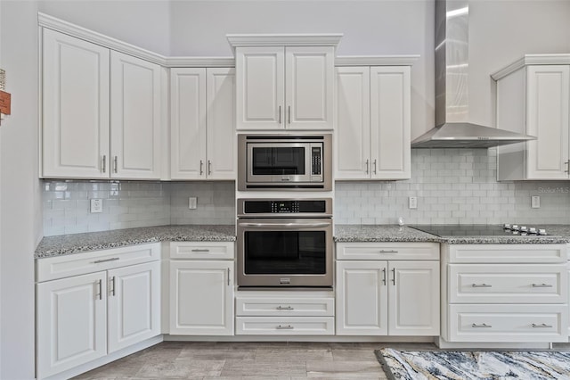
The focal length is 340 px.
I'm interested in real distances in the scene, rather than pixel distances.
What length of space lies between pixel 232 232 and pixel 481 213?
2.42 metres

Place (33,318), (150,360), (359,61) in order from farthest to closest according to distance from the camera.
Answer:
(359,61), (150,360), (33,318)

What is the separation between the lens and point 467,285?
2.60m

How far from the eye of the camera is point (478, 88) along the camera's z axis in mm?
3369

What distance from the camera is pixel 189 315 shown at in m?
2.72

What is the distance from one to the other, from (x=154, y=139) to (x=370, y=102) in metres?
1.91

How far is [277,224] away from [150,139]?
1.30m

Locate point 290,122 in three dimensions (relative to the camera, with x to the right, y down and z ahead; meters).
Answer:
(0.05, -0.54, 2.77)

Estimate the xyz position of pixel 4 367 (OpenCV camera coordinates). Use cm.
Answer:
(-157, 100, 193)

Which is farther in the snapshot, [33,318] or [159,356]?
[159,356]

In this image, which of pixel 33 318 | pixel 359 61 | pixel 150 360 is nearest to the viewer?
pixel 33 318

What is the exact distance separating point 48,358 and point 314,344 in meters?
1.84

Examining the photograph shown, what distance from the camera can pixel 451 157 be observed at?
3.39 meters

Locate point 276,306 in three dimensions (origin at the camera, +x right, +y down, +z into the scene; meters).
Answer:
(-0.07, 0.93, 2.74)

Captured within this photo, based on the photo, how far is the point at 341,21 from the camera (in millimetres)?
3412

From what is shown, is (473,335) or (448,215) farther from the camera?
(448,215)

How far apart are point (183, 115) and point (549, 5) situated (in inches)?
145

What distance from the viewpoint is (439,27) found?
3283 mm

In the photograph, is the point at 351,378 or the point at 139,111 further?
the point at 139,111

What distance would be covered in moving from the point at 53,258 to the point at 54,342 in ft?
1.76

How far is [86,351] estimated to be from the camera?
2289mm

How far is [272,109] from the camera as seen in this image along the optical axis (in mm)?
2773

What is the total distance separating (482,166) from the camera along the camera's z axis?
133 inches
